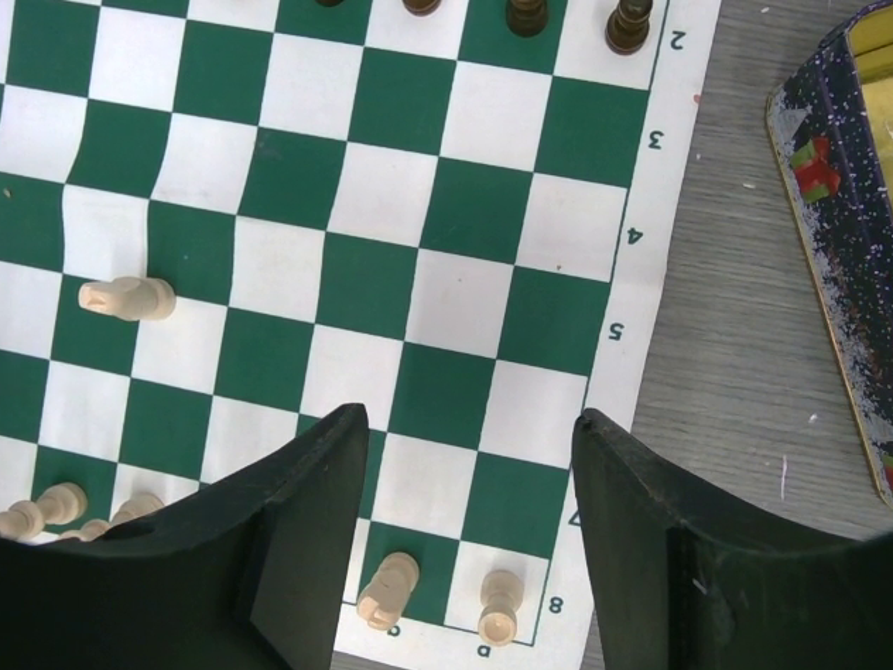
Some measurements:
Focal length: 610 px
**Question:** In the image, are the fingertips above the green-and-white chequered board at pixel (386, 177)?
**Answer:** no

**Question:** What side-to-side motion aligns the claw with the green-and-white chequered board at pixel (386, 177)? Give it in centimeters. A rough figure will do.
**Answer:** 3 centimeters left

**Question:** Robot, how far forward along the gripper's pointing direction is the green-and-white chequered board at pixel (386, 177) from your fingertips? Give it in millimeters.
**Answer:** 121 millimeters

